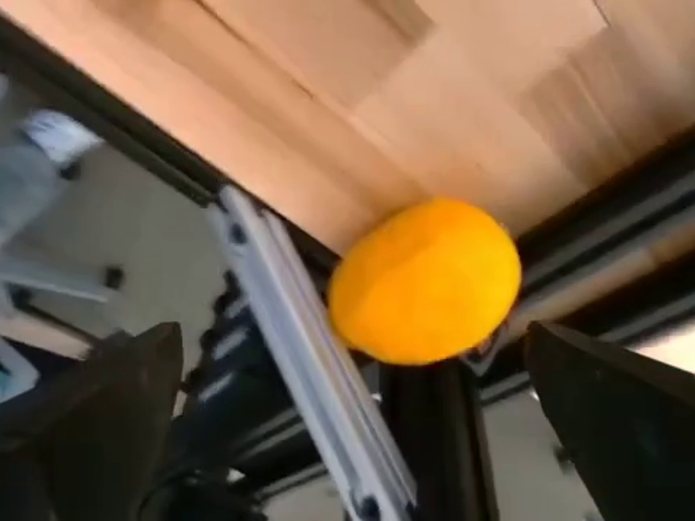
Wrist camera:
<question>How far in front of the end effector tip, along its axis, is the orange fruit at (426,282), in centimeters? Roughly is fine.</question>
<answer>Approx. 7 centimetres</answer>
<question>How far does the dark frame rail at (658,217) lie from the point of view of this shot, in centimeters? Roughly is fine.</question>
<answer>Approx. 17 centimetres</answer>
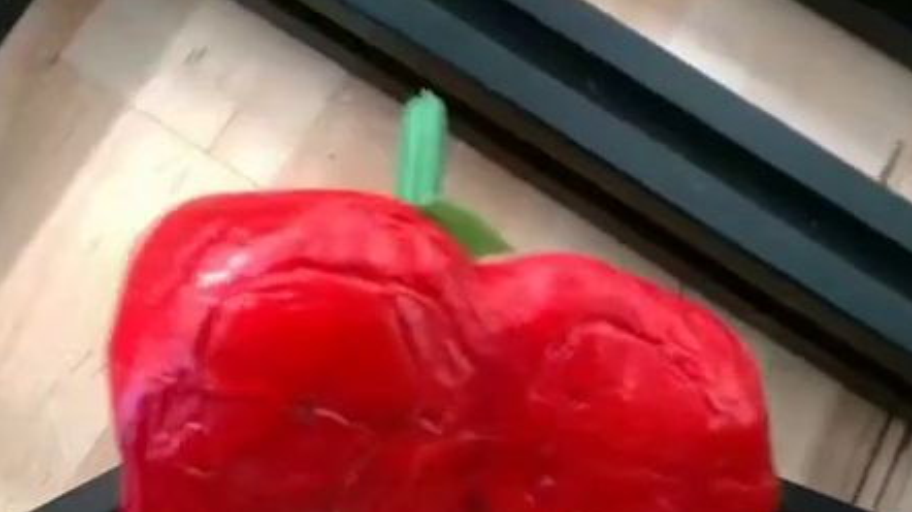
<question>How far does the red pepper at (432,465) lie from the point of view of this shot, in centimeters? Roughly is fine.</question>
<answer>Approx. 7 centimetres</answer>
